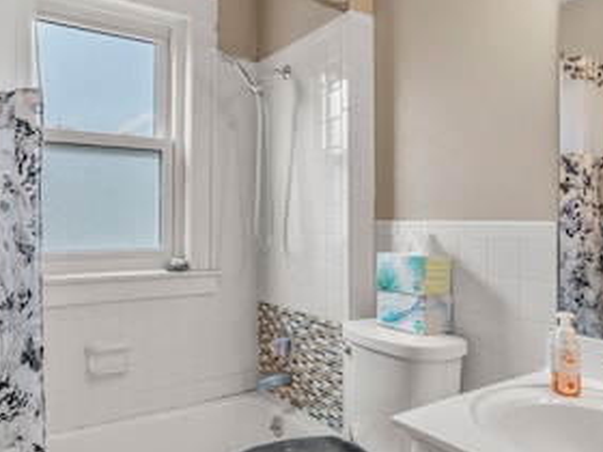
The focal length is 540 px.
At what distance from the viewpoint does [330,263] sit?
202 centimetres

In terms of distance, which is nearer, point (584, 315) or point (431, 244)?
point (584, 315)

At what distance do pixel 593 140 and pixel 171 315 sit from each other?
176 centimetres

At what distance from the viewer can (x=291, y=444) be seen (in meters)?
1.61

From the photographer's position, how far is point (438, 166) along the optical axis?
5.56ft

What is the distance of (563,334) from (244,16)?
1.98 meters

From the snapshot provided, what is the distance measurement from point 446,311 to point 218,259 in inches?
46.1

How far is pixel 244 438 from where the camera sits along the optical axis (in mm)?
2403

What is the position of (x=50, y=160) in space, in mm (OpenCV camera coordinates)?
(-954, -260, 2227)

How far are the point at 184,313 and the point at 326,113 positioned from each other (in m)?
1.04

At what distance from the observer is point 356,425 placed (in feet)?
5.57

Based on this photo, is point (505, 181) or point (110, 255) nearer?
point (505, 181)

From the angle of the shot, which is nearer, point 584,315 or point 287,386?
point 584,315

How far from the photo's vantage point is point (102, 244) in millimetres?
2324

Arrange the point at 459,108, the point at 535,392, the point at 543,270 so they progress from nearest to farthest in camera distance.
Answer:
the point at 535,392 < the point at 543,270 < the point at 459,108

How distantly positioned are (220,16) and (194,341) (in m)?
1.42

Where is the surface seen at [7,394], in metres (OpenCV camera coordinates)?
(-0.73, 0.42, 1.47)

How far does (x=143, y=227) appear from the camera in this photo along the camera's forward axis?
242 cm

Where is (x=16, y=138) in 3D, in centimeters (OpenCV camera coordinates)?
(-72, -23, 149)

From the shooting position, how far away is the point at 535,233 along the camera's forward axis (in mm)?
1375

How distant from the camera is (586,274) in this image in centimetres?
124

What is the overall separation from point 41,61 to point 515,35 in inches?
70.0

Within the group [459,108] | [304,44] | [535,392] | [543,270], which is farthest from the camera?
[304,44]
